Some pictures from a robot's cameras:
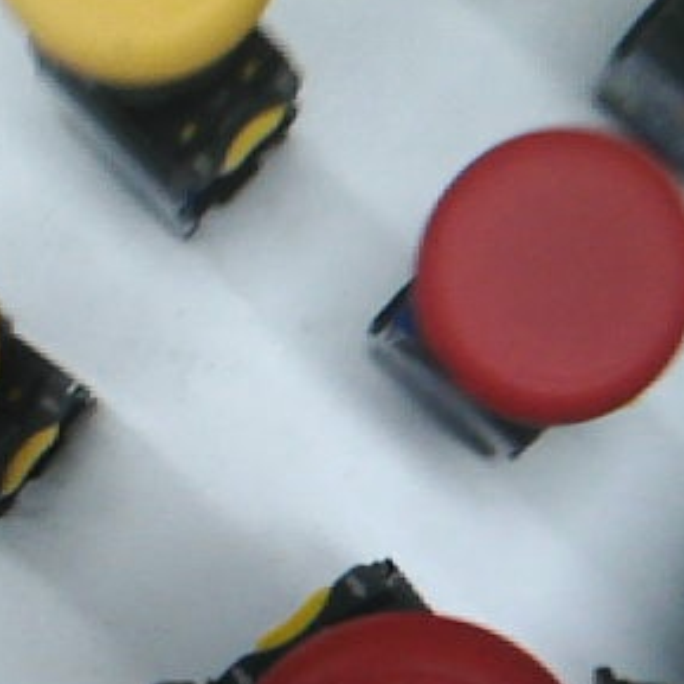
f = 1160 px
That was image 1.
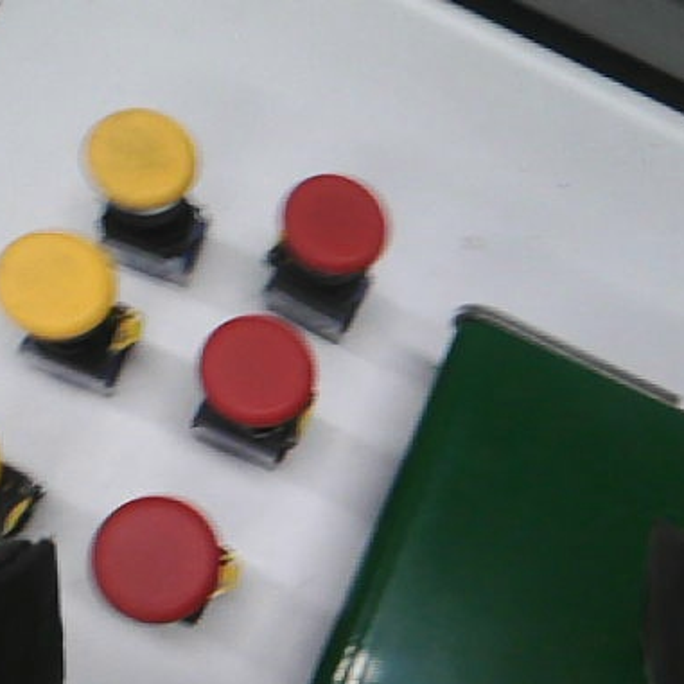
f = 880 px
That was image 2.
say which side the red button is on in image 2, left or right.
left
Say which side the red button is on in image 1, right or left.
right
